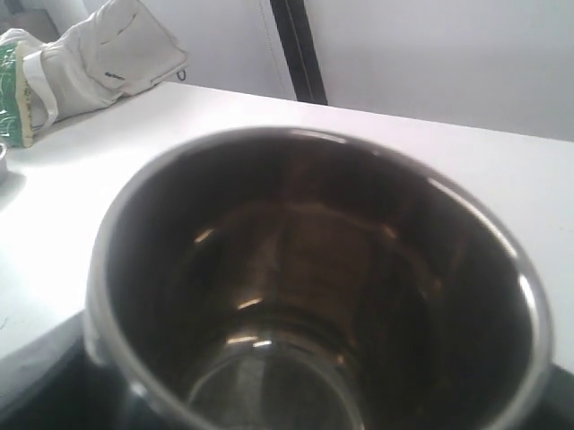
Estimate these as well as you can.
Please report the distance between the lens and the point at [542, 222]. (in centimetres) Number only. 33.7
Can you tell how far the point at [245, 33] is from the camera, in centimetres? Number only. 122.7
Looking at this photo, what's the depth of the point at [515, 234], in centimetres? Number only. 33.3
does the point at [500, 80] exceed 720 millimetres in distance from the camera yep
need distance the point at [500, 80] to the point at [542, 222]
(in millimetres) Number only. 672
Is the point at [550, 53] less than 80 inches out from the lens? yep
